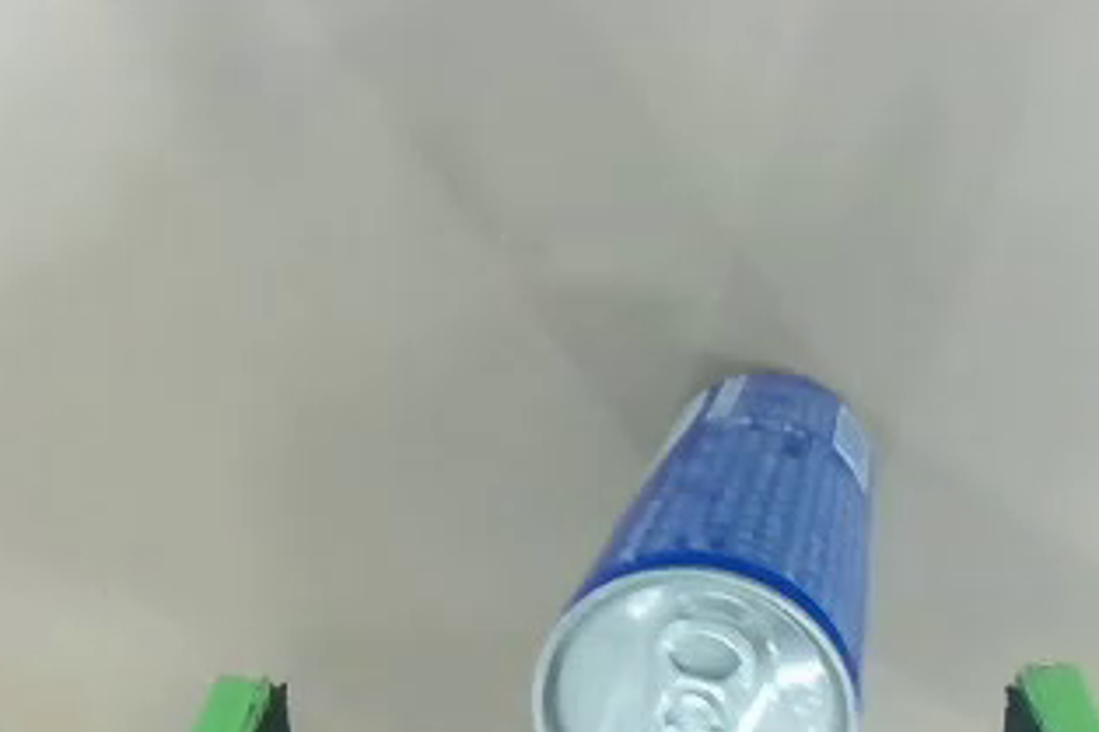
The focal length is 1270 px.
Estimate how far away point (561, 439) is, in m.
0.33
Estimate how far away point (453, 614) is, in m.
0.34
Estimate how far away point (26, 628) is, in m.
0.39
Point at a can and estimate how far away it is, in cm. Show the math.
Location: (701, 660)
Opposite edges: (609, 543), (858, 692)
Size in pixels = √((858 − 609)² + (692 − 543)²) = 290 px
Physical size ≈ 4.7 cm
Distance = focal length × physical size ÷ size in pixels = 1270 × 4.7 ÷ 290 = 20.6 cm
